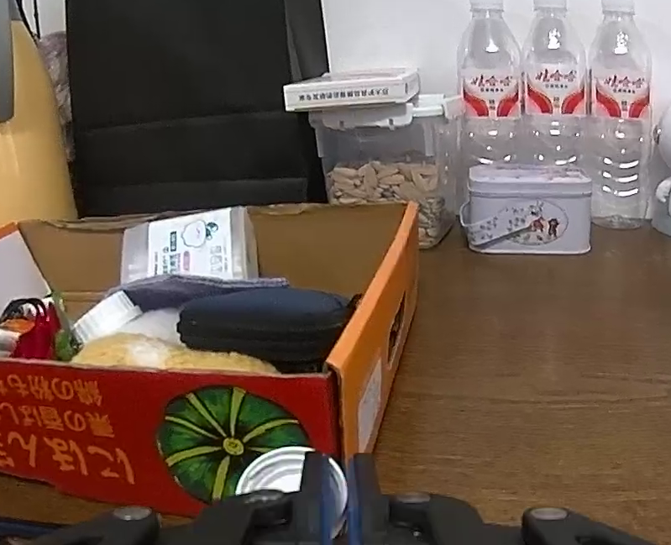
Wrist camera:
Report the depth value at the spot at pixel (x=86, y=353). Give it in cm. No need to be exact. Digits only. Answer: 25
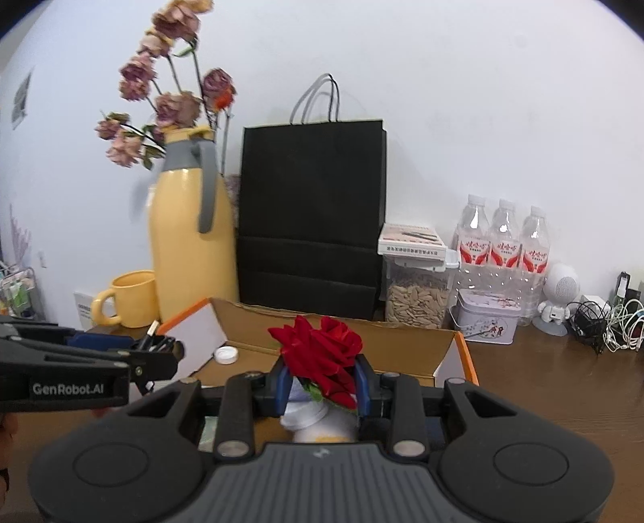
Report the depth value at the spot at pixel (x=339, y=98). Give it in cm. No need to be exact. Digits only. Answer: 49
